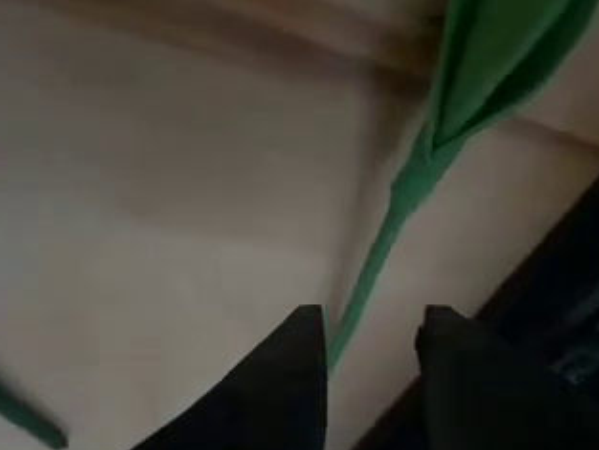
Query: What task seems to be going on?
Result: Picking up an artificial flower
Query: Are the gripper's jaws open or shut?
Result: The gripper's jaws are open.
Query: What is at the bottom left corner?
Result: A dark green stem end
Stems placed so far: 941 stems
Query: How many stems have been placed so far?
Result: 941 stems have been placed so far.
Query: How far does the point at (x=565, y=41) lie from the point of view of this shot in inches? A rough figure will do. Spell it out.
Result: four inches
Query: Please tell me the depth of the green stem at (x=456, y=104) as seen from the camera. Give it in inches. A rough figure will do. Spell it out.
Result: four inches
